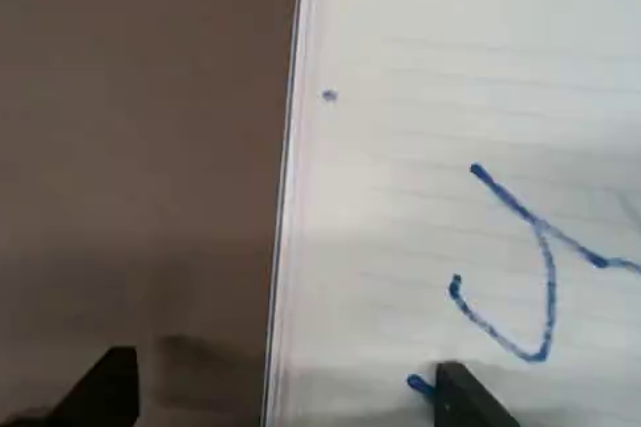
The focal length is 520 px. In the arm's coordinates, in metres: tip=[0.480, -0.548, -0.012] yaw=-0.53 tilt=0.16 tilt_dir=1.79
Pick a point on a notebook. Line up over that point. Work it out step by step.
Notebook: pixel (510, 202)
Spot straight below the gripper: (292, 357)
Offset right in the image ≈ 0.061 m
Offset up in the image ≈ 0.047 m
Image right, in the arm's axes = (cos(yaw), sin(yaw)) = (cos(-0.53), sin(-0.53)) = (0.863, -0.506)
Image up, in the arm's axes = (-sin(yaw), cos(yaw)) = (0.506, 0.863)
Move = offset right × image right + offset up × image up = 0.061 × (0.863, -0.506) + 0.047 × (0.506, 0.863) = (0.076, 0.010) m
Target = tip + move = (0.480, -0.548) + (0.076, 0.010) = (0.556, -0.538) m
Distance to move = √(0.076² + 0.010²) = 0.077 m
Lined up already (within 0.02 m)? 0.077 ≥ 0.02, so no
